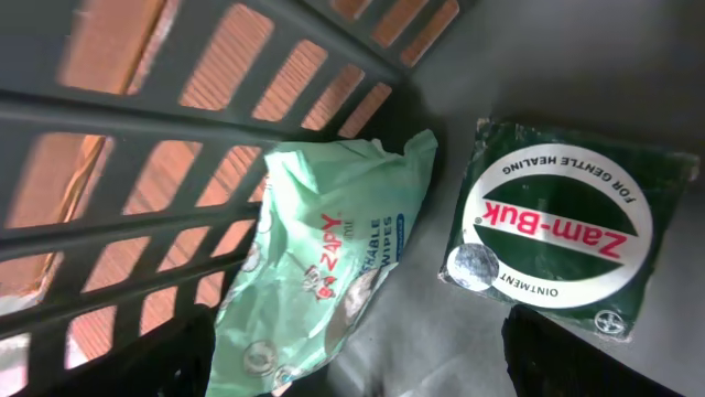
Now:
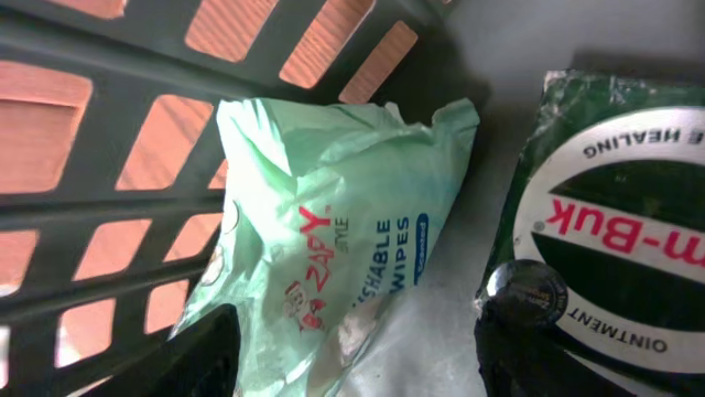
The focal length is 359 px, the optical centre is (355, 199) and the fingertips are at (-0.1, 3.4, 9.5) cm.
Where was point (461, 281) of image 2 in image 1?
[429, 263]
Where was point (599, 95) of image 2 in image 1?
[509, 135]
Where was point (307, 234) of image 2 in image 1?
[325, 231]
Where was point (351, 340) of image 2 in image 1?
[353, 306]
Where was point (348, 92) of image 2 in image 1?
[343, 128]
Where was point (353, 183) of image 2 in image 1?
[356, 196]
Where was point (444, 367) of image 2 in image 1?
[420, 327]
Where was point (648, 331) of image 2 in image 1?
[547, 284]
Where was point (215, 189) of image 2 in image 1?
[251, 202]
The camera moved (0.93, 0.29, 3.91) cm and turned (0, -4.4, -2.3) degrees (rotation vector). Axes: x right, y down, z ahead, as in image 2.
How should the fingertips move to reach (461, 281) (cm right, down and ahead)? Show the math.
Match in image 1: (429, 263)
Lens distortion: small
With the camera's turn undone = (429, 263) rotated by (0, 4.4, 2.3) degrees = (456, 268)
Disparity in y = 268 − 281 = -13 px
Pixels from centre = 268 − 199 = 69 px
Depth = (focal length × move down − pixels from centre × move ahead) / disparity = (359 × 0.29 − 69 × 3.91) / (-13) = (104.11 − 269.79) / (-13) = -165.68 / (-13) = 12.7 cm
Right of the camera = (x − centre x) × depth / focal length = (461 − 355) × 12.7 / 359 = 3.7 cm
Down from the camera = (y − centre y) × depth / focal length = (281 − 199) × 12.7 / 359 = 2.9 cm
From the fingertips = (right, down, depth) − fingertips = (3.7, 2.9, 12.7) − (-0.1, 3.4, 9.5) = (3.8, -0.5, 3.2) cm
Is that point where the fingertips would close? no
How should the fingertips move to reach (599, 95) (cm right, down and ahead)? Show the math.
Match in image 1: (509, 135)
Lens distortion: small
With the camera's turn undone = (509, 135) rotated by (0, 4.4, 2.3) degrees = (545, 140)
Disparity in x = 545 − 599 = -54 px
Pixels from centre = 545 − 355 = 190 px
Depth = (focal length × move right − pixels from centre × move ahead) / disparity = (359 × 0.93 − 190 × 3.91) / (-54) = (333.87 − 742.9) / (-54) = -409.03 / (-54) = 7.6 cm
Right of the camera = (x − centre x) × depth / focal length = (599 − 355) × 7.6 / 359 = 5.2 cm
Down from the camera = (y − centre y) × depth / focal length = (95 − 199) × 7.6 / 359 = -2.2 cm
From the fingertips = (right, down, depth) − fingertips = (5.2, -2.2, 7.6) − (-0.1, 3.4, 9.5) = (5.3, -5.6, -1.9) cm
Is that point where the fingertips would close? no
